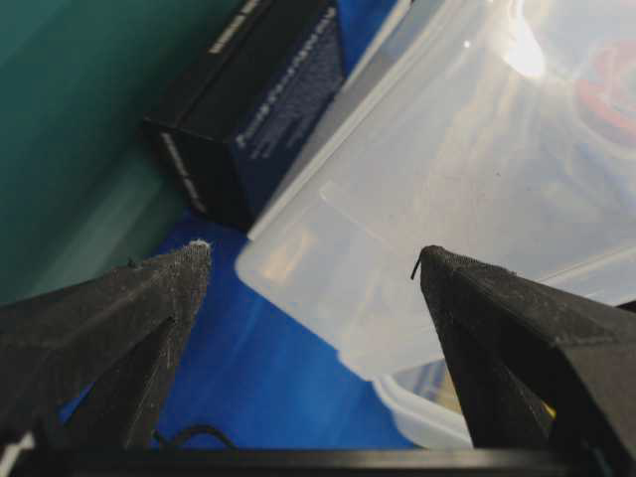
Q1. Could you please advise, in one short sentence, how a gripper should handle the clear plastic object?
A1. Grip it gently by an edge, as thin plastic may bend or crack if squeezed hard.

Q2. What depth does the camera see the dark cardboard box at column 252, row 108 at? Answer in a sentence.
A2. The image puts the dark cardboard box at column 252, row 108 at a depth of 299 millimetres.

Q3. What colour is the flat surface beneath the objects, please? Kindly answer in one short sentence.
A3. The surface is blue.

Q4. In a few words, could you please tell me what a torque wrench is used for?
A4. Tightening bolts to a set torque

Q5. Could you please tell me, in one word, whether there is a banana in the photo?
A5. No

